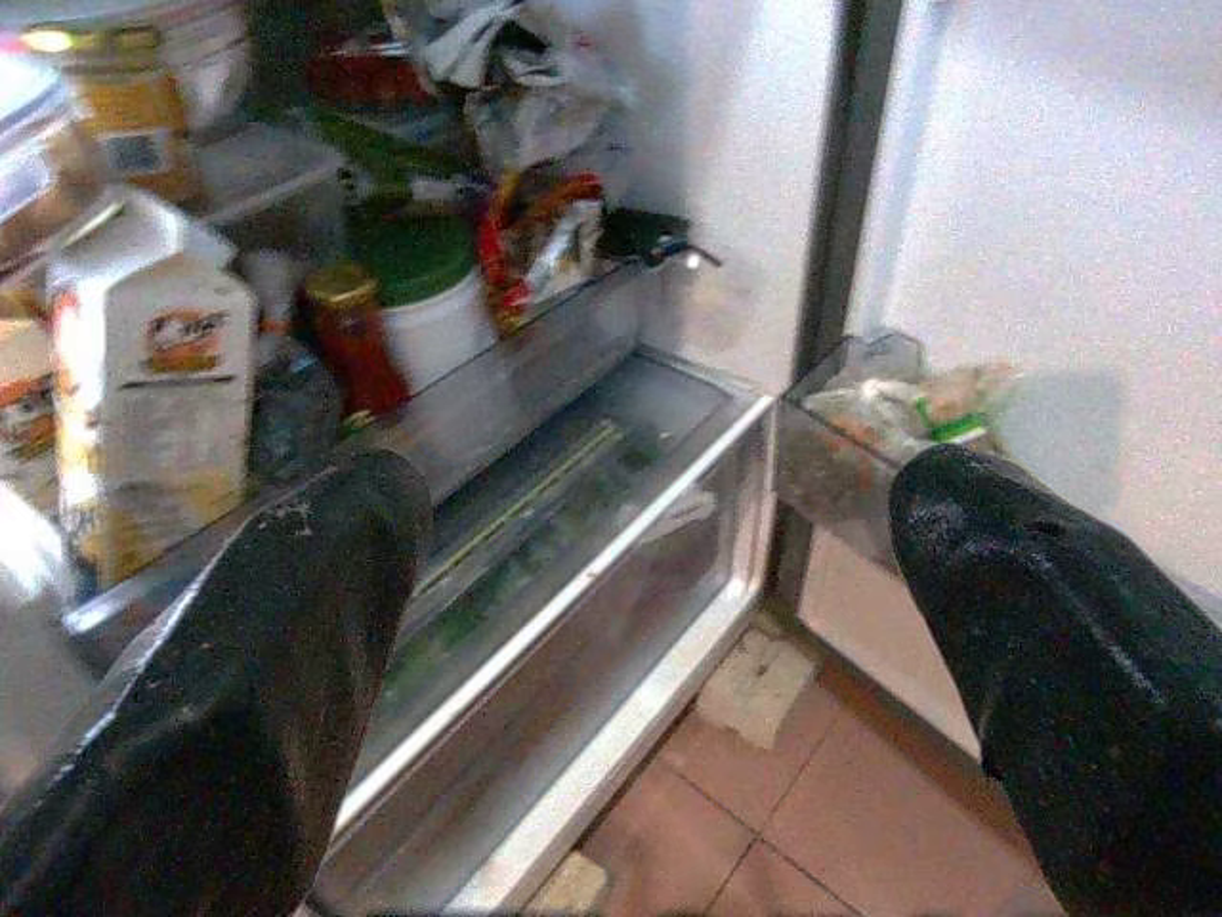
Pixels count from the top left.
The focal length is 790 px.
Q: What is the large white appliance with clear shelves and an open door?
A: A refrigerator
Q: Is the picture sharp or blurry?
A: It is blurry and grainy, with the items on the shelf looking smeared.
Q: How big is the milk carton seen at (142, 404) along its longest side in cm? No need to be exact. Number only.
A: 18
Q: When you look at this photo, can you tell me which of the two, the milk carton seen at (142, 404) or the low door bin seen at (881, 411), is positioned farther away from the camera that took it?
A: low door bin
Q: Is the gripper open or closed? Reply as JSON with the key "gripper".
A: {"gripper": "open"}
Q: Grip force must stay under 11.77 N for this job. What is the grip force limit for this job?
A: 11.77 N
